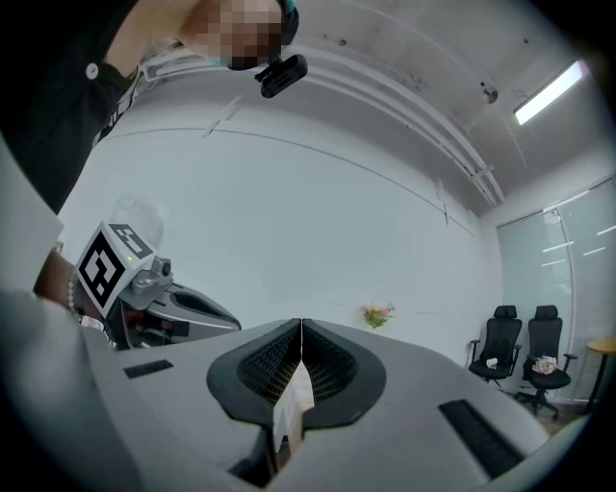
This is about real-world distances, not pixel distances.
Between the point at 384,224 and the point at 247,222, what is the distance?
960 mm

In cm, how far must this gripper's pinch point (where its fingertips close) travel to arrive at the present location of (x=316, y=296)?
73.3

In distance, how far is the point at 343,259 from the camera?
88.3 cm

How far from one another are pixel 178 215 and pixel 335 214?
3.354 feet

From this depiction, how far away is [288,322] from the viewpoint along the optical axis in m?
0.100

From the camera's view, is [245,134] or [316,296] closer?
[316,296]

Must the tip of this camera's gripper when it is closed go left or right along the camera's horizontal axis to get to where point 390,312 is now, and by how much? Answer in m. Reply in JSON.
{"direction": "right", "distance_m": 0.478}

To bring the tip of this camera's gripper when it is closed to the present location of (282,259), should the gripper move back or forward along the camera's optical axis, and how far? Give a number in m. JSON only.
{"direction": "forward", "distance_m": 0.699}

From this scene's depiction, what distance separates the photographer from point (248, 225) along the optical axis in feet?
2.661

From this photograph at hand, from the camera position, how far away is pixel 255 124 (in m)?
1.018

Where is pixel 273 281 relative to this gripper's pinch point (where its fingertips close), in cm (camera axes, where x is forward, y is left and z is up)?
(66.3, 17.7, -13.6)

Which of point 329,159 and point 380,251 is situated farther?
point 329,159

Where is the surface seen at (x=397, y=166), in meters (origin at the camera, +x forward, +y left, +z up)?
(1.249, -0.936, 0.829)

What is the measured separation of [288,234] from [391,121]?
212.6cm

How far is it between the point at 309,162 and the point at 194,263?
3.372 feet

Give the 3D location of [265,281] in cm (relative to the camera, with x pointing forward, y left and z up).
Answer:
(75.9, 23.0, -18.8)

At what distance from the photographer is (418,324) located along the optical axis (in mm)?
895

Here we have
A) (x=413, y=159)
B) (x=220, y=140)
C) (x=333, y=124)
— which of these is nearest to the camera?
(x=220, y=140)

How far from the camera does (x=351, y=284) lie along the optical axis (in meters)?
0.858

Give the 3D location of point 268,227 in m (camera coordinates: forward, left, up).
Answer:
(0.833, 0.232, 0.114)

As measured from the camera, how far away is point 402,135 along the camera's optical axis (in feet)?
4.817

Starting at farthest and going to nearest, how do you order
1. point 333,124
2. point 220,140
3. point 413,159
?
point 413,159
point 333,124
point 220,140

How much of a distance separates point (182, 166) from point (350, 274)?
4.688ft

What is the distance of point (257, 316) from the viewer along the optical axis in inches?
27.75

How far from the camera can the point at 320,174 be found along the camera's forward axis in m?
1.004

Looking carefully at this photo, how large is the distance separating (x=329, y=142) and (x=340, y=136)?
0.179 meters
